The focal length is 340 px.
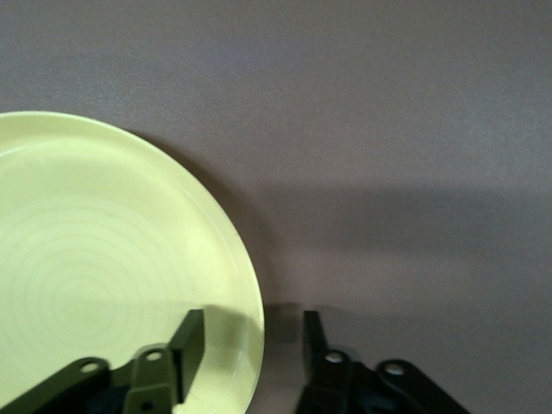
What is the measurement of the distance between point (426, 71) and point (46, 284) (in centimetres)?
20.3

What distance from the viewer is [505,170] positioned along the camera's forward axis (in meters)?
0.153

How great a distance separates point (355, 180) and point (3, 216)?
0.165m

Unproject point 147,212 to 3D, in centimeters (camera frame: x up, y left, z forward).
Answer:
(-0.2, 6.0, 15.2)

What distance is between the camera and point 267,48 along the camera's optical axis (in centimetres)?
14.8

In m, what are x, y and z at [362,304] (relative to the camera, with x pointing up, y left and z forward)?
(-0.047, -0.041, 0.162)

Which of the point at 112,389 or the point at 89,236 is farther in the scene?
the point at 89,236

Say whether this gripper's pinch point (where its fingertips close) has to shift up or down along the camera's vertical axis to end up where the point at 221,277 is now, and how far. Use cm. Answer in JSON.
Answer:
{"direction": "up", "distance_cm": 2.8}

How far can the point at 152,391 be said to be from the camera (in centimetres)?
9.3

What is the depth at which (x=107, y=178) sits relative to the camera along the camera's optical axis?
15.0 cm

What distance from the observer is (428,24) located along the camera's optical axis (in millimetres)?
145

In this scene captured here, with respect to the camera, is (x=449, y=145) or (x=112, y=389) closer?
(x=112, y=389)

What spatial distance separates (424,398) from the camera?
0.095 metres

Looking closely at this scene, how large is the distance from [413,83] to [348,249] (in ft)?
0.266

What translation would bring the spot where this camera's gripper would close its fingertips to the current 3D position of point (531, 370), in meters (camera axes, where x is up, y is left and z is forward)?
(-0.021, -0.137, 0.001)

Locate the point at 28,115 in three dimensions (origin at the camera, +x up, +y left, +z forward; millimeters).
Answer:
(39, 105, 138)

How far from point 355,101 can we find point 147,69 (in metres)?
0.096

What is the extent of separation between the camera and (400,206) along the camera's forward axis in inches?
6.13

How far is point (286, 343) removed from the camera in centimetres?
16.6

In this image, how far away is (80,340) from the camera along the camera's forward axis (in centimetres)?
16.2

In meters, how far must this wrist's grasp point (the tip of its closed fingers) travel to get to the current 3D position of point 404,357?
0.075

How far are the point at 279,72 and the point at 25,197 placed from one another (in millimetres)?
130

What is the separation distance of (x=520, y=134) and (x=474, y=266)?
0.064 meters

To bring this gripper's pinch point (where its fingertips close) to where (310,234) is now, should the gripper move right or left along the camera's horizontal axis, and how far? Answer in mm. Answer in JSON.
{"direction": "right", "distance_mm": 26}
